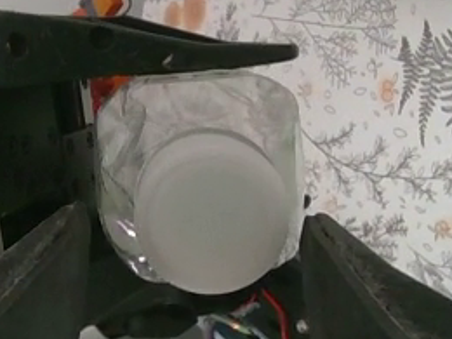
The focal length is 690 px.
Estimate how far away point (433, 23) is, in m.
0.418
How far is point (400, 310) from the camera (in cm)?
8.9
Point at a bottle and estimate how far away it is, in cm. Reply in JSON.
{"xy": [200, 150], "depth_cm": 13.8}
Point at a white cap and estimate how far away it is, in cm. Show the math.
Position in the image: (211, 219)
Edges: (212, 131), (212, 292)
Size in the image = 292 − 131 = 161 px
Actual size ≈ 3.4 cm
Distance from the camera = focal length × actual size ÷ size in the image = 690 × 3.4 ÷ 161 = 14.6 cm
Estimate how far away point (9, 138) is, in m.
0.213
